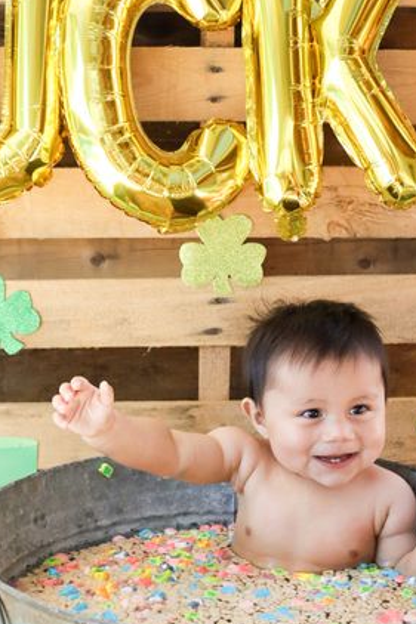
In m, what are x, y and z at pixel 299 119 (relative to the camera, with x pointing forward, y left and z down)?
(1.48, -0.13, -0.27)

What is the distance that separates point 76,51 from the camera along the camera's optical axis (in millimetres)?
1454

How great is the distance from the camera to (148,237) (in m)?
1.75

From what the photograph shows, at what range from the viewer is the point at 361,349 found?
1.39 meters

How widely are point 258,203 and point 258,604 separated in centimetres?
70

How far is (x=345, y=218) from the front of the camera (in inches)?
67.2

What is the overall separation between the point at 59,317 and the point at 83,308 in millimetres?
42

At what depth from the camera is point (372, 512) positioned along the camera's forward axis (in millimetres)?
1448

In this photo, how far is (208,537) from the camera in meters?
1.54

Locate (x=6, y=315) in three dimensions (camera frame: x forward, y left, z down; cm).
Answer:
(167, 33, 1)

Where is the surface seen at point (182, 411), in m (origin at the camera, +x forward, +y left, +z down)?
(1.75, 0.04, 0.17)

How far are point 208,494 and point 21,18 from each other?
2.51 feet

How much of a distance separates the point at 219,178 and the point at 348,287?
1.12 feet

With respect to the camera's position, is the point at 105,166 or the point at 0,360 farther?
the point at 0,360

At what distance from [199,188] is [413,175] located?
1.00 feet

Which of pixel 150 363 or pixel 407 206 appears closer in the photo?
pixel 407 206

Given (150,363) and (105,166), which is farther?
(150,363)

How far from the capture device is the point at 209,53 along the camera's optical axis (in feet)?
5.40

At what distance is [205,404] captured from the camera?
174 cm

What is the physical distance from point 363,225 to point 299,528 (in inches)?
21.1

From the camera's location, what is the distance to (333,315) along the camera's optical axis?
1.41m
